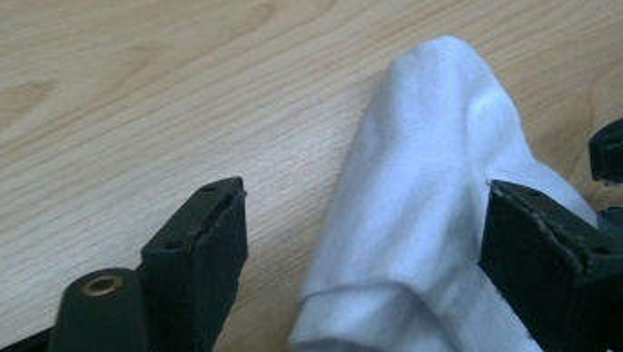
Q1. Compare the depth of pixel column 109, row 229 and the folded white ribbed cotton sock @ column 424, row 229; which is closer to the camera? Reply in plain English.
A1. Depth-wise, of pixel column 109, row 229 and the folded white ribbed cotton sock @ column 424, row 229, the nearer is the folded white ribbed cotton sock @ column 424, row 229.

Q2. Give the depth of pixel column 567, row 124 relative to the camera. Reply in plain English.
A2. Along the camera's viewing axis, pixel column 567, row 124 is 15.6cm out.

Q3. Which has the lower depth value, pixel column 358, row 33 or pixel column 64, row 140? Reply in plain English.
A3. Of pixel column 358, row 33 and pixel column 64, row 140, the shallower in depth is pixel column 64, row 140.

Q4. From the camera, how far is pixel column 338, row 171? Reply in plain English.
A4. In this image, the depth of pixel column 338, row 171 is roughly 13.2cm.

